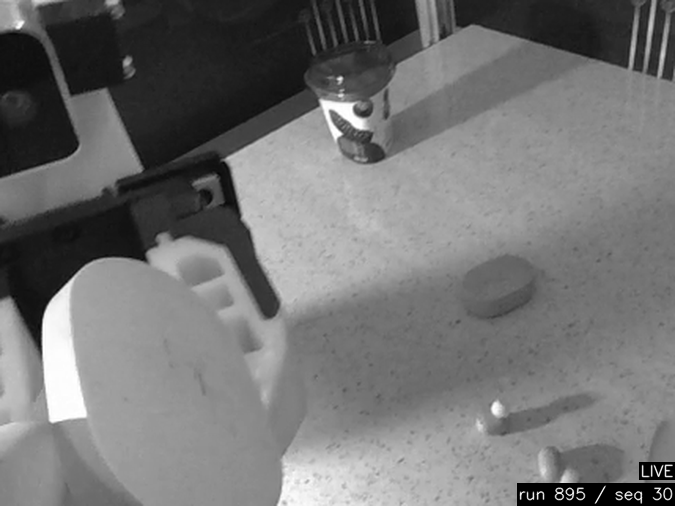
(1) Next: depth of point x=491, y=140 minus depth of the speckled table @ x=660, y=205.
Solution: 5.0 inches
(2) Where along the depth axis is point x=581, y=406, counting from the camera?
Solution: 16.4 inches
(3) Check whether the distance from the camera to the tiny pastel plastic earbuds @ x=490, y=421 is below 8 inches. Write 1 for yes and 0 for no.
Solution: 0
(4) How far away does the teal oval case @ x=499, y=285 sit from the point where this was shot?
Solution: 18.9 inches
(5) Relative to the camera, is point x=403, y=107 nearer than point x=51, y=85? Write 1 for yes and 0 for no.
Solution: 0
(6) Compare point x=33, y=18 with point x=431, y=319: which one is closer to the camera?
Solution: point x=33, y=18
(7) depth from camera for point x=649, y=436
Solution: 15.4 inches
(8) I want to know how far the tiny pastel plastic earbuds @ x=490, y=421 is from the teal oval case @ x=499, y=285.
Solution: 4.5 inches
